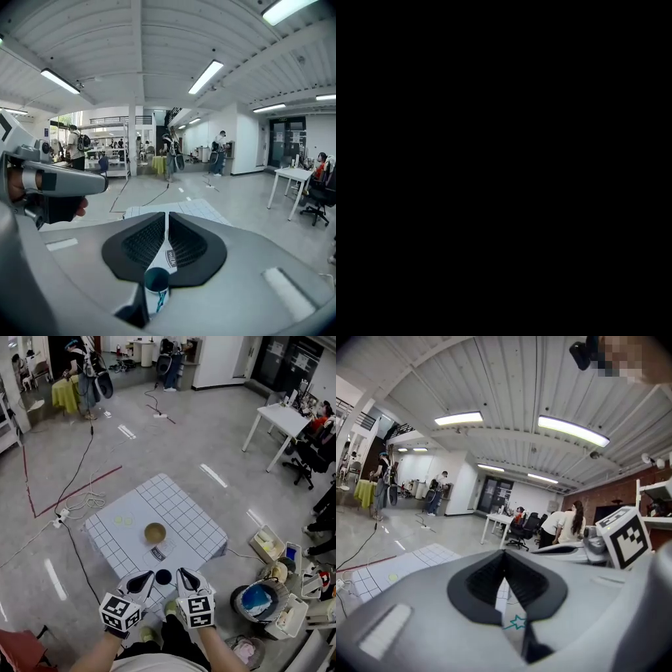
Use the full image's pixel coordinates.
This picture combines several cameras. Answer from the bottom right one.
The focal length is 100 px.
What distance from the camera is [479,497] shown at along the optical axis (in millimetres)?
4972

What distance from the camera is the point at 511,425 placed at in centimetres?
189.1

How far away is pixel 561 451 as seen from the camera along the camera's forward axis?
89.15 inches

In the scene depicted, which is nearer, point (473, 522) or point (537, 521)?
point (537, 521)

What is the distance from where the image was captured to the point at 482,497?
4801 millimetres

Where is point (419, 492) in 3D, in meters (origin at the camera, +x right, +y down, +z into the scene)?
(-3.545, -0.481, 3.373)

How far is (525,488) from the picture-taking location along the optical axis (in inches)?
182.47

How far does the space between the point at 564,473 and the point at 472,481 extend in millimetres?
3972

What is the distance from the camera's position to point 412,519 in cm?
213.8

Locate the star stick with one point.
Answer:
(517, 622)

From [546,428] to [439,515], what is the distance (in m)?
4.168

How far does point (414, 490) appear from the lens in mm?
3369

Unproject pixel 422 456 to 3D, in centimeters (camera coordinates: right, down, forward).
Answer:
(-402.6, -233.1, 374.4)

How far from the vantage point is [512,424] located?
1.845m

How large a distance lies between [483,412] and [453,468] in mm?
2600

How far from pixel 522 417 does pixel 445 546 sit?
3.008 meters

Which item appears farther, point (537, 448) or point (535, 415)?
point (537, 448)

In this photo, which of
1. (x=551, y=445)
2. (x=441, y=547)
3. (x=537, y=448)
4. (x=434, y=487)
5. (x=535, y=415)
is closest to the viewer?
(x=441, y=547)
